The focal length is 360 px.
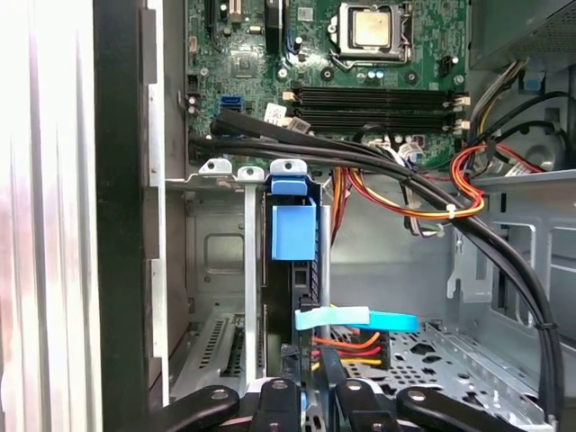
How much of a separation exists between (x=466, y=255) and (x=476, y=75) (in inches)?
6.81

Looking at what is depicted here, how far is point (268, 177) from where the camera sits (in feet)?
0.565

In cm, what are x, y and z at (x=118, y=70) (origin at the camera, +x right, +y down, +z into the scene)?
(-7.0, -6.2, 14.6)

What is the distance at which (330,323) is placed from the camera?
167 millimetres

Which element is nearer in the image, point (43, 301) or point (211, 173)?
point (211, 173)

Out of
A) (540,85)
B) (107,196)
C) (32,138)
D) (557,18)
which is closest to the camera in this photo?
(107,196)

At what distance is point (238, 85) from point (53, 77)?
16.3 centimetres

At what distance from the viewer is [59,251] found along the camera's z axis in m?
0.315

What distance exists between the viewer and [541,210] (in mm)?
232

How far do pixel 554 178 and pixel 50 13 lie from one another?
0.409 meters

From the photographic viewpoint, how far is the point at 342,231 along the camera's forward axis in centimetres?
33.2

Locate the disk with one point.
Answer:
(292, 229)

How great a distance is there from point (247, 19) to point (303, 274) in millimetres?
237

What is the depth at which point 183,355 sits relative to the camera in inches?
9.79

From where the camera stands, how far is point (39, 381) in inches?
12.64

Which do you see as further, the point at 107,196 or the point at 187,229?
the point at 187,229

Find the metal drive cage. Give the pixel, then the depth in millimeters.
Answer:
(217, 167), 166 millimeters

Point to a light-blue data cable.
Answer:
(361, 317)

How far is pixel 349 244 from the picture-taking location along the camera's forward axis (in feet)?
1.094

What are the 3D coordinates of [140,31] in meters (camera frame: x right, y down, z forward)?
(-0.062, -0.079, 0.148)
